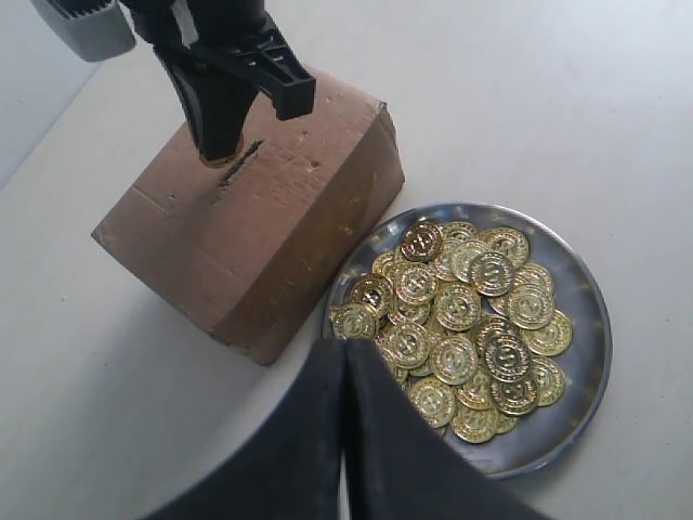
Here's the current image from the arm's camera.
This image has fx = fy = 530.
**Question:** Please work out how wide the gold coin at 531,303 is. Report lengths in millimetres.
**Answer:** 32 mm

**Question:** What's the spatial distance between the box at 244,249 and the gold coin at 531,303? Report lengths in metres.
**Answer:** 0.209 m

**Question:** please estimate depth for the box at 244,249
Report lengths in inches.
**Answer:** 13.8 in

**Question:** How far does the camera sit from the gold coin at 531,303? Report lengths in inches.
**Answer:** 15.3 in

